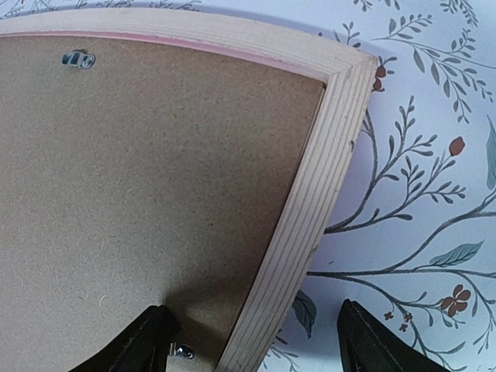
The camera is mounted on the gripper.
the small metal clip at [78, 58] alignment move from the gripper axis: Left by 9 centimeters, up by 10 centimeters.
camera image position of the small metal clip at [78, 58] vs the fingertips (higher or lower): Higher.
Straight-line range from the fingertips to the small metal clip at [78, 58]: 15 centimeters.
